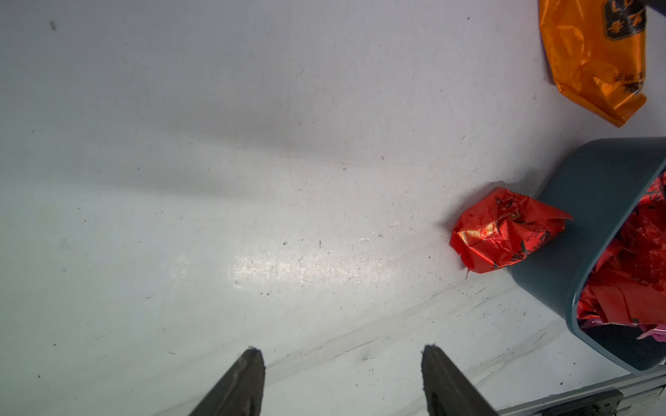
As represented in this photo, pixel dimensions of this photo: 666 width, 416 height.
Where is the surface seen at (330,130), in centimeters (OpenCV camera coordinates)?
(-0.2, -4.4, 15.5)

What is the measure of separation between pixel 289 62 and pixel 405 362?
260mm

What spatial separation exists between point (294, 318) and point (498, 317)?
227mm

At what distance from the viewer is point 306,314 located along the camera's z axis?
19.0cm

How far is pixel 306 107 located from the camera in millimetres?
147

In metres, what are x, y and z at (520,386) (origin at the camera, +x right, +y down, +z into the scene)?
(0.251, 0.225, 0.339)

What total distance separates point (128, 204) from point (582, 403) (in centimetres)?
62.9

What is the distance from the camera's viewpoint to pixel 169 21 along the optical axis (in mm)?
116

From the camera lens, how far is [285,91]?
141mm

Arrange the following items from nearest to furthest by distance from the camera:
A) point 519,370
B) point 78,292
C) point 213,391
point 213,391 < point 78,292 < point 519,370

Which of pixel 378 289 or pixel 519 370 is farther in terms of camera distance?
pixel 519 370

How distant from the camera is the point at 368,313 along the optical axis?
21.1 centimetres

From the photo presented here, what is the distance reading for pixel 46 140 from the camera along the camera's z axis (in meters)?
0.11

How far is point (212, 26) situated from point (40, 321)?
0.17 m

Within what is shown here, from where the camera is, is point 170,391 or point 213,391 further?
point 170,391

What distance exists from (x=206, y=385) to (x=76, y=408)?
74 mm

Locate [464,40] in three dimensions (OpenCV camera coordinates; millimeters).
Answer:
(85, -101, 166)

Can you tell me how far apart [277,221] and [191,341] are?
96mm

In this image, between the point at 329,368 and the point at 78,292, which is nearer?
the point at 78,292

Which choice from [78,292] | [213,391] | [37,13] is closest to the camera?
[213,391]

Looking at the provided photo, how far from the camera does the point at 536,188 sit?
0.757ft

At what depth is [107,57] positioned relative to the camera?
4.45 inches

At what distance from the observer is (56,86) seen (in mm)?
110
